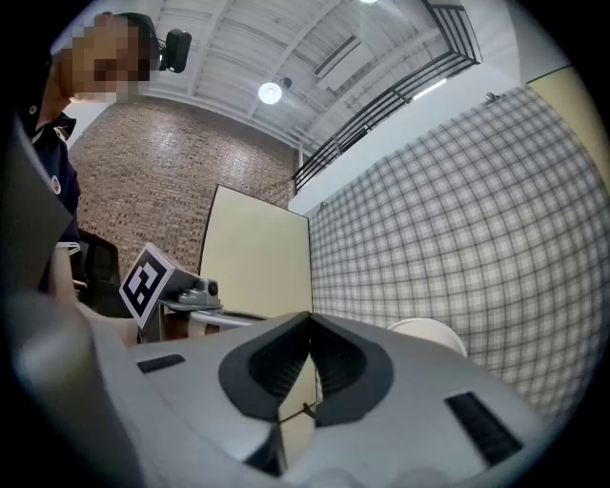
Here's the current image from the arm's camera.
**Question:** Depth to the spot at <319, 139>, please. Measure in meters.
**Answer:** 4.119m

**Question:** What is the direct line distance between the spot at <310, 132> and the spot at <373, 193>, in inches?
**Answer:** 179.0in

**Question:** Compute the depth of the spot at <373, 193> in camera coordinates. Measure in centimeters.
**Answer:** 76.7cm

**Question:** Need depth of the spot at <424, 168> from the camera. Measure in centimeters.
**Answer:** 51.6cm

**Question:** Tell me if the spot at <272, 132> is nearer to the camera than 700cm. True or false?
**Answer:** true

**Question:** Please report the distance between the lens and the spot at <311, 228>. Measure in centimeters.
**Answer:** 135.0cm

